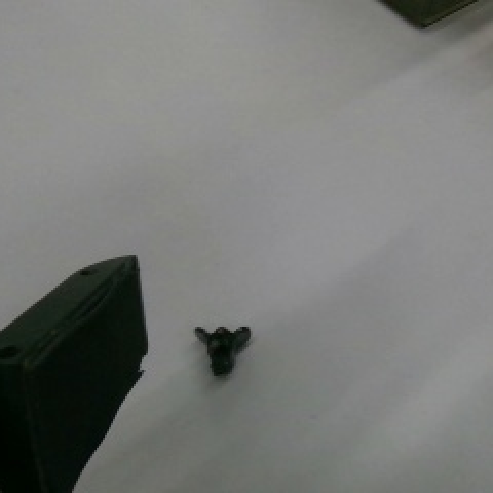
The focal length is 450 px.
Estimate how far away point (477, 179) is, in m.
0.18
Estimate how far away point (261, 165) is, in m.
0.17
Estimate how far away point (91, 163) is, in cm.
16.9
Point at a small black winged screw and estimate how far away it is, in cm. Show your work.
Location: (220, 342)
Edge pixels: (222, 327), (222, 374)
Size in the image = 374 - 327 = 47 px
True size ≈ 1.4 cm
Distance from the camera = focal length × true size / size in the image = 450 × 1.4 / 47 = 13.4 cm
